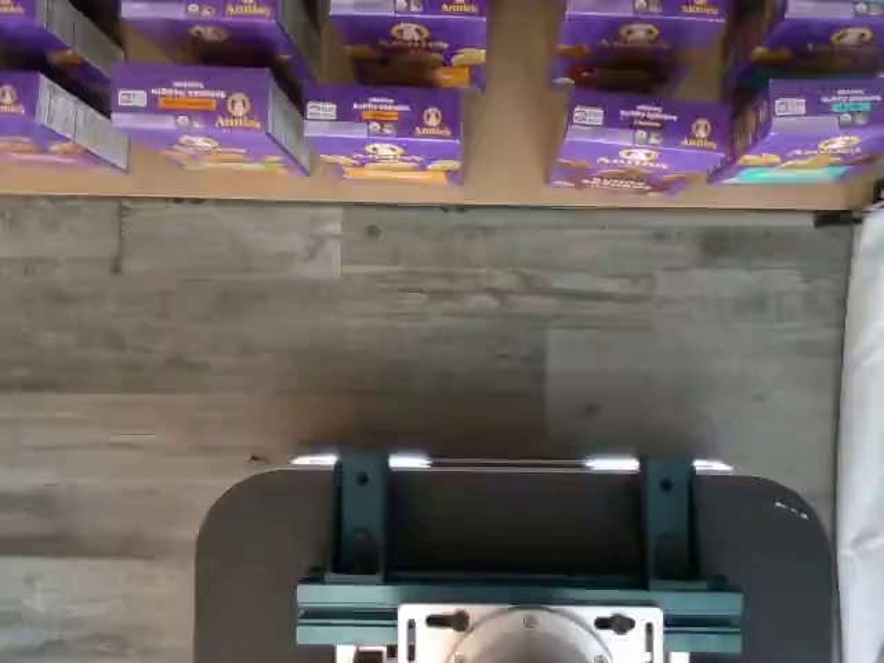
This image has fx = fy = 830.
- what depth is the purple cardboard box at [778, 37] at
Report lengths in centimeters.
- around 76.5 centimetres
